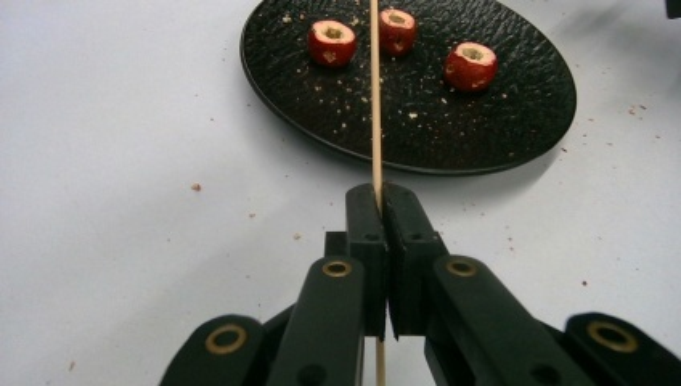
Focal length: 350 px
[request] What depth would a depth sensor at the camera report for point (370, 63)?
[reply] As far as I can tell, point (370, 63) is 22.8 centimetres from the camera.
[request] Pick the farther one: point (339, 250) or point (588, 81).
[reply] Of point (339, 250) and point (588, 81), the more distant from the viewpoint is point (588, 81).
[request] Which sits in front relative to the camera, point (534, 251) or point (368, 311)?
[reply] Of the two, point (534, 251) and point (368, 311), the one nearest the camera is point (368, 311).
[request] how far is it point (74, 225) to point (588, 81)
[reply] The segment joining point (74, 225) and point (588, 81) has a length of 33.5 centimetres.
